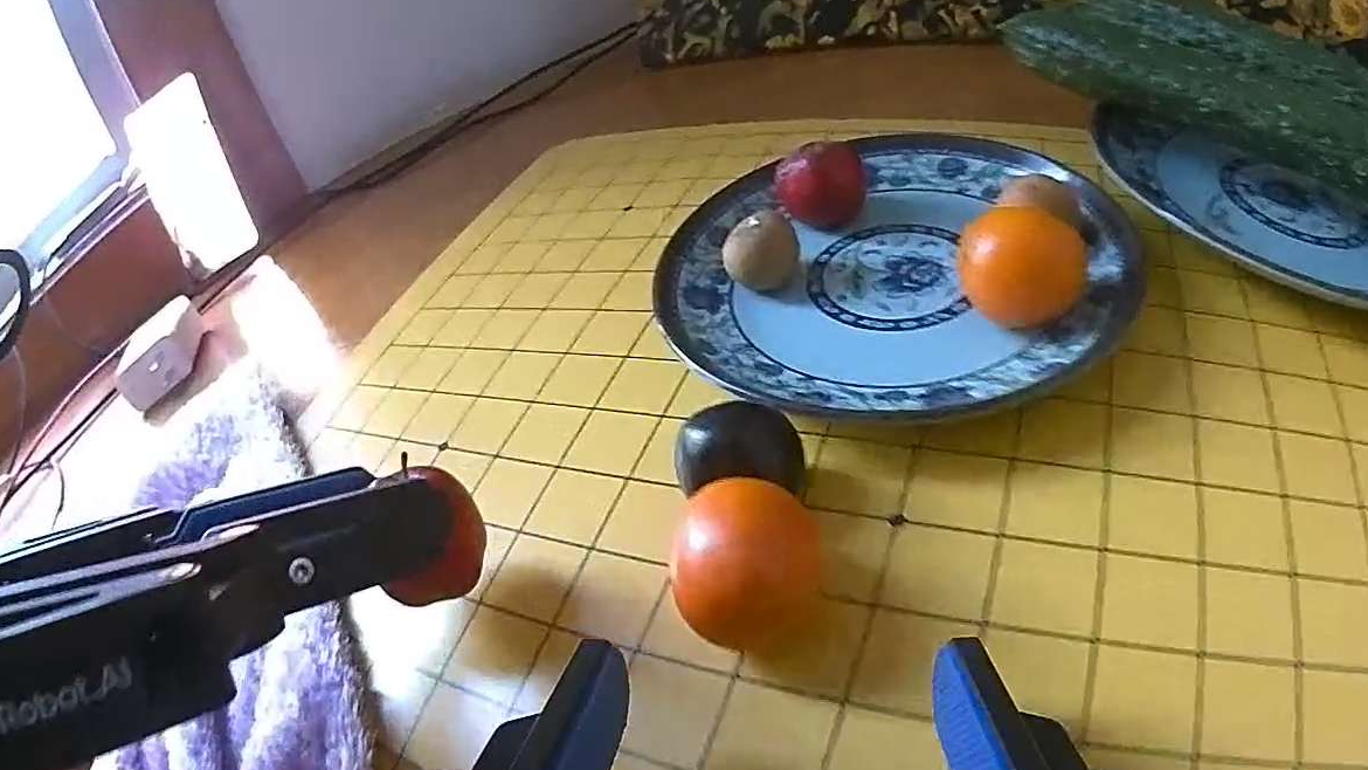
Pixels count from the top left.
If someone pokes the left side of the orange at [1018, 261] from the camera's perspective, does it slide farther or closer with respect to the small brown fruit at [759, 251]? Answer: Farther.
Does nudging the small brown fruit at [759, 251] on its right side, as the camera sees it, move it closer or farther, relative to the orange at [1018, 261]? Answer: Farther.
